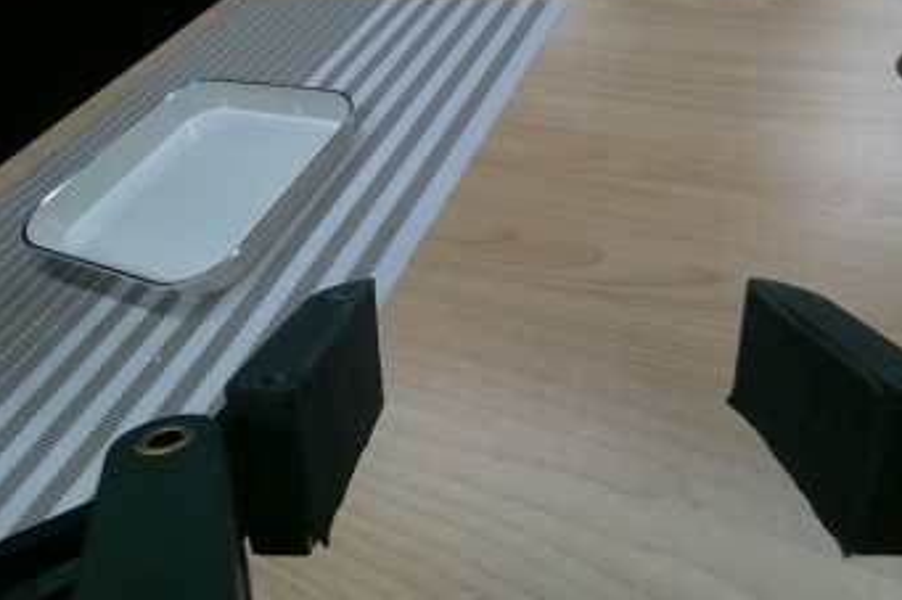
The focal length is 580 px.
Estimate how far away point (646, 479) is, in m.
0.188
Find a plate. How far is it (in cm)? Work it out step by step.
Pixel: (167, 212)
Edge pixels: (106, 268), (316, 90)
Apparent span = sqrt((316 - 106)**2 + (268 - 90)**2) = 275 px
True span ~ 15.1 cm
Depth = focal length * true span / apparent span = 580 * 15.1 / 275 = 31.8 cm
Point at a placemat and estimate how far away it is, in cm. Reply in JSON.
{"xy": [91, 355], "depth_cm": 26.4}
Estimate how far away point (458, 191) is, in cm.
29.1
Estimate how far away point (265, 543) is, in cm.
7.3
